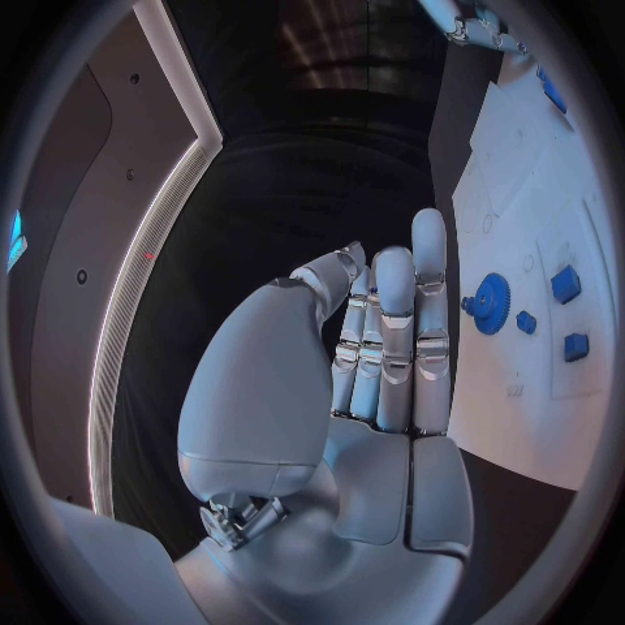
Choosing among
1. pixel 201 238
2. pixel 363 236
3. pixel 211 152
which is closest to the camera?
pixel 363 236

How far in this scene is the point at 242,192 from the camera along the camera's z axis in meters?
0.97

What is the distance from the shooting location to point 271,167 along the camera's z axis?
98.8 cm

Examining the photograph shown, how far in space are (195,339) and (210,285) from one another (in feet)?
0.76

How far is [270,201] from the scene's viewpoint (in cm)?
89.6

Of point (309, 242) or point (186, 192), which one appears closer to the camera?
point (309, 242)

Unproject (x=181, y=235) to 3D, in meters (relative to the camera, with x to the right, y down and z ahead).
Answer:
(-0.942, -0.440, 0.987)

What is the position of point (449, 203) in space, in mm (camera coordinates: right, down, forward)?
(314, -203, 308)

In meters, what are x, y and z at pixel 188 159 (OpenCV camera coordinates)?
(-1.065, -1.031, 1.031)

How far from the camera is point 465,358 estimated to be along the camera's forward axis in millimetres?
203

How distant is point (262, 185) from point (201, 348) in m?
0.82

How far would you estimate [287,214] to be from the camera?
0.85 metres

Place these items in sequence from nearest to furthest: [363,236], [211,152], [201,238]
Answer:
[363,236]
[201,238]
[211,152]

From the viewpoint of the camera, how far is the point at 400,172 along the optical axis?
80.5 cm

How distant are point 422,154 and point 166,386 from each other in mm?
1869

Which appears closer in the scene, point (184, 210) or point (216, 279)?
point (216, 279)

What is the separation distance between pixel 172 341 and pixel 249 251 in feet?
1.93

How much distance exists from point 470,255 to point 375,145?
1.04 m

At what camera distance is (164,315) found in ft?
2.71

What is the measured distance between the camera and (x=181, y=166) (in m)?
1.00

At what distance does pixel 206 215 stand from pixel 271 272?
27.23 inches

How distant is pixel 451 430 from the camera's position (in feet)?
0.62

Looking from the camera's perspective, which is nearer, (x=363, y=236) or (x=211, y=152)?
(x=363, y=236)
